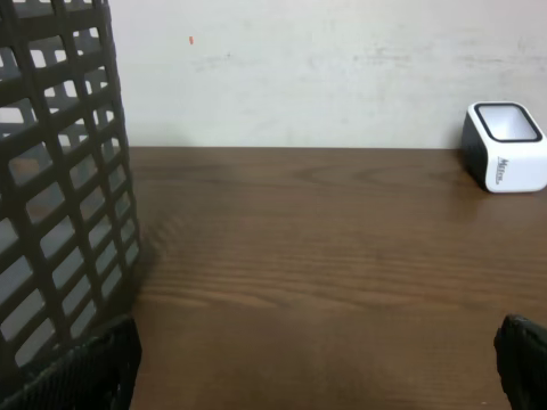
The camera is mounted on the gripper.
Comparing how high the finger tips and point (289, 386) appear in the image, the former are higher.
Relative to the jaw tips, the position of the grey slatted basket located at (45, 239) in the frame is higher.
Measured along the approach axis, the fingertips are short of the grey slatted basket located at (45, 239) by 9.6 cm.
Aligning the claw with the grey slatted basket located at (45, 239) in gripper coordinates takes 14.3 cm left and 3.0 cm down.
